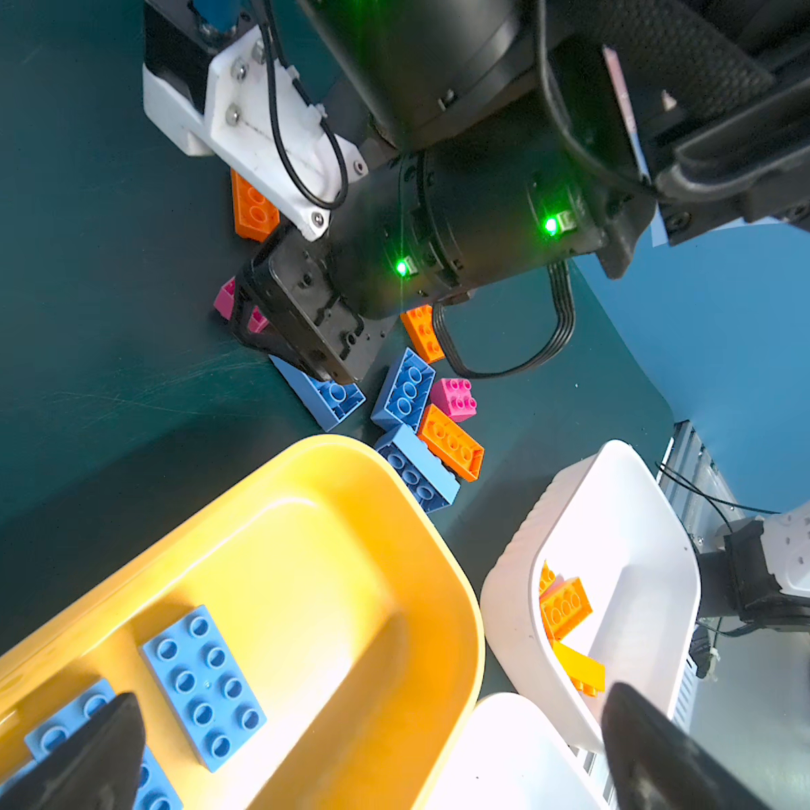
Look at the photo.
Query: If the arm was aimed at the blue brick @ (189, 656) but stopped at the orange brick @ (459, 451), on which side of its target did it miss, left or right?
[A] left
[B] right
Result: B
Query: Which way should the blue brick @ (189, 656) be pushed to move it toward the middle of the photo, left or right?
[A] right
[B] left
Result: A
